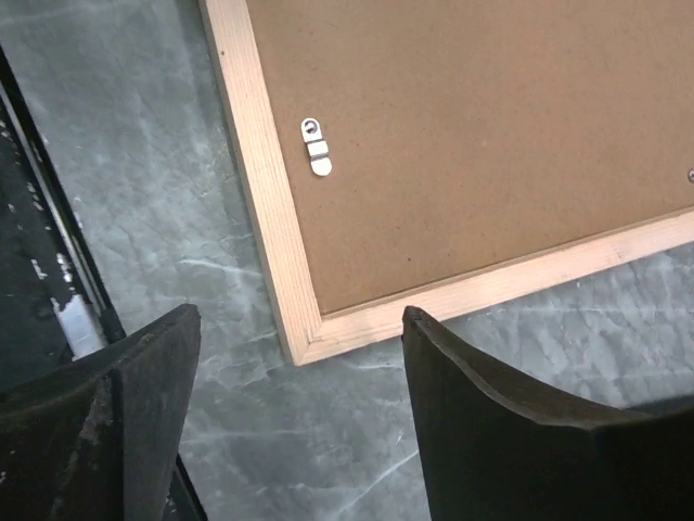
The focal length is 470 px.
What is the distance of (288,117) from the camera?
0.621 feet

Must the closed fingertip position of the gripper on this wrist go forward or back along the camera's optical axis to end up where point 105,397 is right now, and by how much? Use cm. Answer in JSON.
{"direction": "back", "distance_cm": 6.8}

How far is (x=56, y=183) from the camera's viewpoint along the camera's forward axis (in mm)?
169

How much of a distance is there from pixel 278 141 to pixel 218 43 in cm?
4.1

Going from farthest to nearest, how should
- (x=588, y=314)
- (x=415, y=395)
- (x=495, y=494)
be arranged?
(x=588, y=314), (x=415, y=395), (x=495, y=494)

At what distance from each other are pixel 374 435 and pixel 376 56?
16.6 cm

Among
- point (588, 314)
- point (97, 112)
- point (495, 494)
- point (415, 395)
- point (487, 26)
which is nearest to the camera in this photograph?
point (495, 494)

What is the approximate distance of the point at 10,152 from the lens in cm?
16.3

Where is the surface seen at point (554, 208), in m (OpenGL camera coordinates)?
(0.097, 0.024, -0.226)

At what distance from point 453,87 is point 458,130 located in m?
0.019

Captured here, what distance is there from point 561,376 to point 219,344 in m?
0.170

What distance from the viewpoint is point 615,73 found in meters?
0.237

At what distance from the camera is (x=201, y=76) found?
18.4 centimetres

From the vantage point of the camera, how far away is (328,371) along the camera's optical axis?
0.205 meters

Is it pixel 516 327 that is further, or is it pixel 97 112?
pixel 516 327

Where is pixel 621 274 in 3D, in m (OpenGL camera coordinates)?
(0.143, -0.007, -0.253)

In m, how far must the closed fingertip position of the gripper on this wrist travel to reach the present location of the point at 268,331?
0.052

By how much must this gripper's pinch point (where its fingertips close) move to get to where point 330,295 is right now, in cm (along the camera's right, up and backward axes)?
(0.8, 0.4, -4.4)

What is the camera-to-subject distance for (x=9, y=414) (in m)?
0.060

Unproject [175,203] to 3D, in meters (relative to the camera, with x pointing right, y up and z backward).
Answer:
(-0.069, 0.023, -0.183)

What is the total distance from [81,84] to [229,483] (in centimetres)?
16.9

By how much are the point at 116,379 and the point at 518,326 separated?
0.642 feet

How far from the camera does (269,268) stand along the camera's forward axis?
0.579 feet

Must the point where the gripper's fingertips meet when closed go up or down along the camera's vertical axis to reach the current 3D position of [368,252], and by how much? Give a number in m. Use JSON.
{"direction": "up", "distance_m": 0.021}

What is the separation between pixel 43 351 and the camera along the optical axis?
0.553 ft

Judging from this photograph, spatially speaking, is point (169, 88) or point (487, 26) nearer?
point (169, 88)

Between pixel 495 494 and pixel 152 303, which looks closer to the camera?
pixel 495 494
